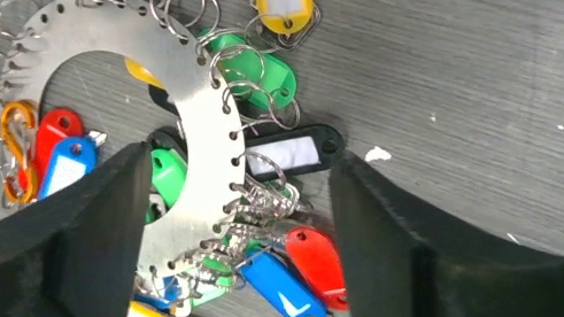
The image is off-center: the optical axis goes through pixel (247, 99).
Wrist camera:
In the camera's frame, with x right, y up, z backward, what is the (x, y, z) position of the green tag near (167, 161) in centimeters?
-3.7, -2.9, -22.9
